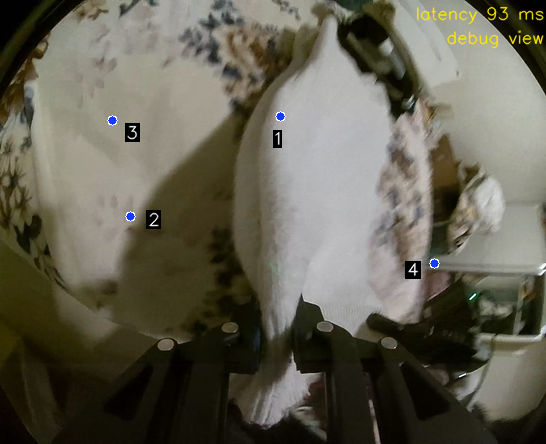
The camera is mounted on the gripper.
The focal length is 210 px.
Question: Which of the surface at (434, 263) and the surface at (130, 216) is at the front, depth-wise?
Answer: surface at (130, 216)

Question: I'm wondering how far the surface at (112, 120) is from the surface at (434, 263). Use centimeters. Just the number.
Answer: 253.3

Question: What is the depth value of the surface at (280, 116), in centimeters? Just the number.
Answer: 12.6

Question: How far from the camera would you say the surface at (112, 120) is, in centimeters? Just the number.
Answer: 11.4

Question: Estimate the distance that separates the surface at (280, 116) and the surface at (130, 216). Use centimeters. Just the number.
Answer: 13.7

